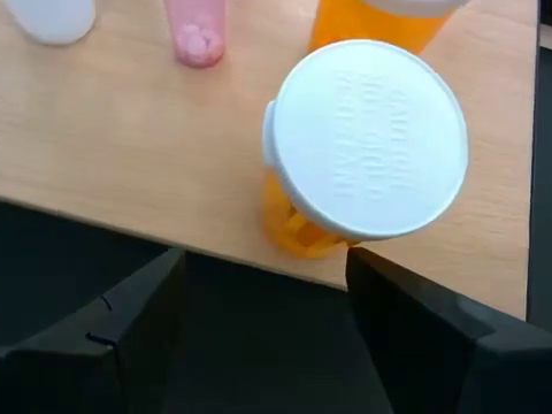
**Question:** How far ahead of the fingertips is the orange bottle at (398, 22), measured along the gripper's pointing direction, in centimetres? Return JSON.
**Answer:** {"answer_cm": 1.7}

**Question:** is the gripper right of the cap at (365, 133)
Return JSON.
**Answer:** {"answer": false}

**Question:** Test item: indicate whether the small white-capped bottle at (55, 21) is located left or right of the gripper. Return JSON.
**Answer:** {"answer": "left"}

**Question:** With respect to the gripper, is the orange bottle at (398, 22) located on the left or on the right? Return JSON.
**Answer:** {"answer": "right"}

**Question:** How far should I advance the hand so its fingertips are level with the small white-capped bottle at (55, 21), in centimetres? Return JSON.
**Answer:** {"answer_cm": 7.4}

